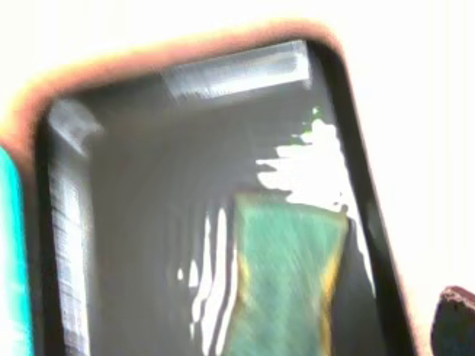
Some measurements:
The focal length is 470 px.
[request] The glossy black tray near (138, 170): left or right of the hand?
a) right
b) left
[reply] b) left
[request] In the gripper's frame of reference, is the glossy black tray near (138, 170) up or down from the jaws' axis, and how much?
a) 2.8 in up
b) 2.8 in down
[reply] b) 2.8 in down
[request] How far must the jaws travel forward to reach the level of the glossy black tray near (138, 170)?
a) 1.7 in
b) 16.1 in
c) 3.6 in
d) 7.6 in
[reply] d) 7.6 in
